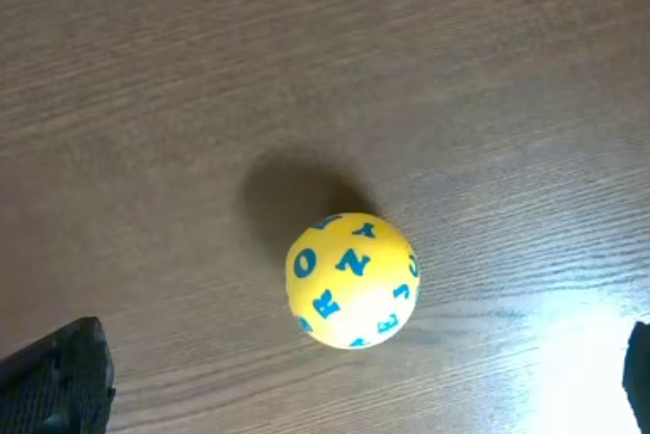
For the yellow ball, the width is 61mm.
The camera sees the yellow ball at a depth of 247mm.
